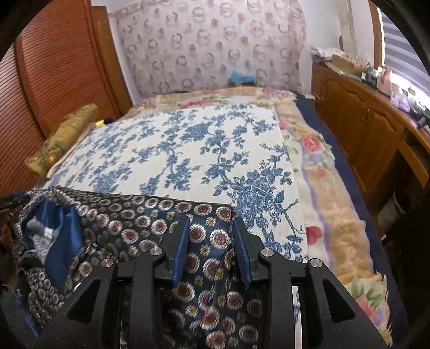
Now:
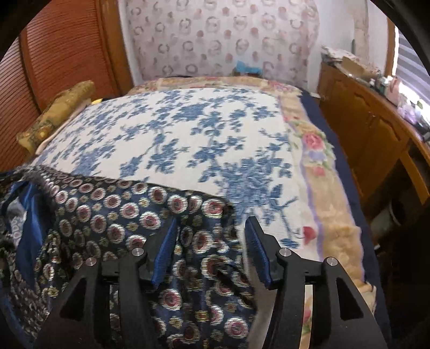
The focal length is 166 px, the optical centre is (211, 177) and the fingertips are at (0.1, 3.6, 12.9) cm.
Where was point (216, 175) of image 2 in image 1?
[227, 188]
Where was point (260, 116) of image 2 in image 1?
[259, 131]
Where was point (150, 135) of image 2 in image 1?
[162, 156]
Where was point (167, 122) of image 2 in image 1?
[177, 143]
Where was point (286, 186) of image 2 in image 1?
[287, 192]
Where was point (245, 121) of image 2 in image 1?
[247, 137]
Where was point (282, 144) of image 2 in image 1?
[281, 155]
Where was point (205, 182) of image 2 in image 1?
[219, 195]
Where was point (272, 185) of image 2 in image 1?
[276, 192]
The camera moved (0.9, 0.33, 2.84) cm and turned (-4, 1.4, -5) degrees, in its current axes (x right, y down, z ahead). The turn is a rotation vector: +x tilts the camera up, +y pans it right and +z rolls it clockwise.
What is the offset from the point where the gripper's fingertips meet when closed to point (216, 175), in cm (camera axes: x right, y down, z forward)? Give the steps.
Same point in image 1: (227, 188)
Lens distortion: small
Corrected for the turn = (227, 188) rotated by (4, -1.4, 5) degrees = (222, 178)
Parallax in x = 222 - 216 = 6 px, too small to triangulate
Estimated depth ≈ 16.3 cm
Right of the camera = (x - centre x) * depth / focal length = (216 - 211) * 16.3 / 166 = 0.5 cm
Down from the camera = (y - centre y) * depth / focal length = (175 - 177) * 16.3 / 166 = -0.2 cm
Offset = (right, down, depth) - fingertips = (0.5, -0.2, 16.3) - (0.1, 3.6, 12.9) = (0.4, -3.8, 3.4) cm
Is that point where the fingertips would close? no
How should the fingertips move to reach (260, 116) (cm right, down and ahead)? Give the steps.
Same point in image 1: (259, 131)
Lens distortion: small
Corrected for the turn = (259, 131) rotated by (4, -1.4, 5) degrees = (260, 123)
Parallax in y = 123 - 116 = 7 px, too small to triangulate
Estimated depth ≈ 23.3 cm
Right of the camera ≈ 7.5 cm
Down from the camera ≈ -9.3 cm
Offset = (right, down, depth) - fingertips = (7.5, -9.3, 23.3) - (0.1, 3.6, 12.9) = (7.4, -12.9, 10.4) cm
Is that point where the fingertips would close? no
